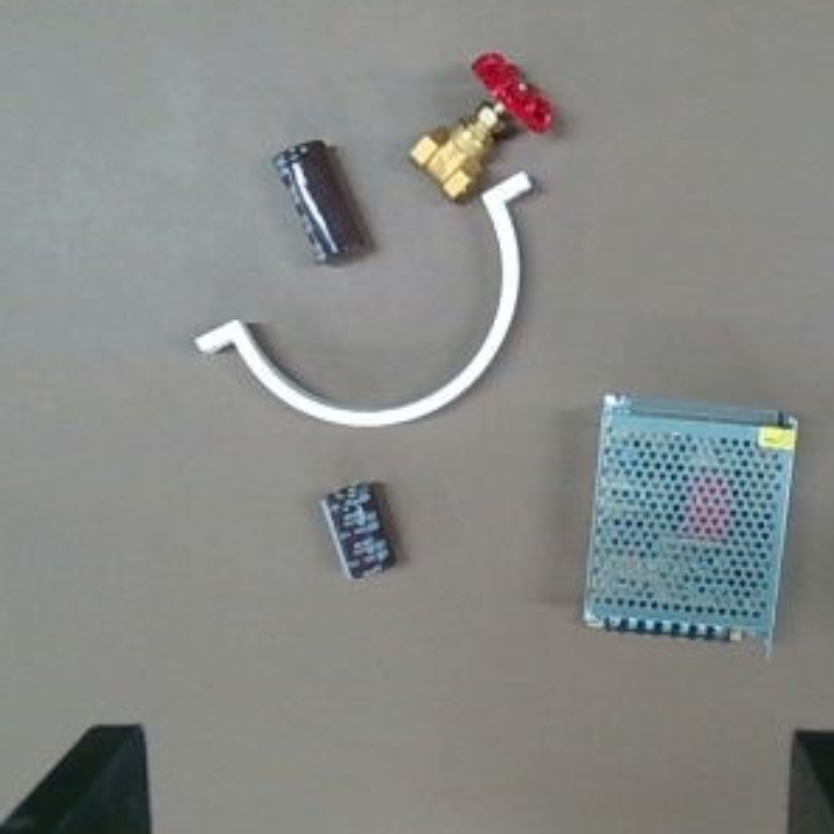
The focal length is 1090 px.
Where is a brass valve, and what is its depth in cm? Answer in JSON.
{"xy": [456, 153], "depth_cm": 57.1}
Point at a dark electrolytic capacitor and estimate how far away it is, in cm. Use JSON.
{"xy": [307, 167], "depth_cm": 57.1}
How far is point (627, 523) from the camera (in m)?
0.575
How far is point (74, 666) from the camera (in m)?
0.625
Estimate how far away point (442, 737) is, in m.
0.625
